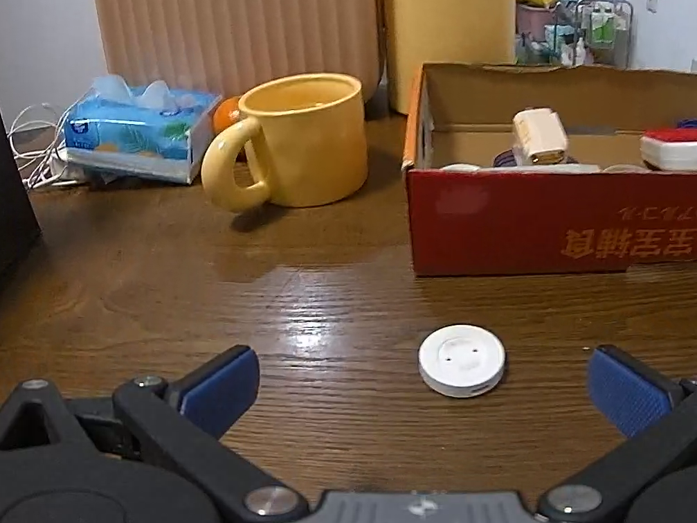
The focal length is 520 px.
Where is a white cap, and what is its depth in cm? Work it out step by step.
Position in the image: (459, 359)
Endpoints: (419, 360), (504, 360)
Size in pixels = 504 - 419 = 85 px
Real size ~ 4.0 cm
Distance = focal length * real size / size in pixels = 520 * 4.0 / 85 = 24.5 cm
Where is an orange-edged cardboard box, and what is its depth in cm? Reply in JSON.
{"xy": [475, 221], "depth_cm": 28.0}
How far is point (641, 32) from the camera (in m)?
1.834
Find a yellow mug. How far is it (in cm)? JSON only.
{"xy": [302, 127], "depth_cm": 34.5}
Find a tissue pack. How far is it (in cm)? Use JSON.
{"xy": [156, 143], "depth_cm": 39.3}
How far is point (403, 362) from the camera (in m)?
0.248
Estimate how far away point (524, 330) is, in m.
0.264
